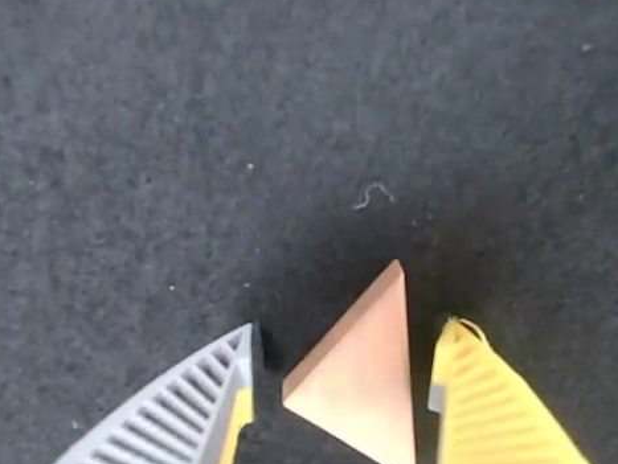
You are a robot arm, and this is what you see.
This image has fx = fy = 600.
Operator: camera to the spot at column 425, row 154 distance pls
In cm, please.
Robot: Close to 12.8 cm.
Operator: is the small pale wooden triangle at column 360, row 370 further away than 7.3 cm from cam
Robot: yes
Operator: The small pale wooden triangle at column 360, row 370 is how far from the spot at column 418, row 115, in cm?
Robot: Roughly 5.5 cm.
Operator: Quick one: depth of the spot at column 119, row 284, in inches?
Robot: The spot at column 119, row 284 sits about 5.5 in away.
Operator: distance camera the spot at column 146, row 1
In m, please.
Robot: It's about 0.124 m away.
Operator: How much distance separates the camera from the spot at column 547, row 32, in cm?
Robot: Approximately 12.2 cm.
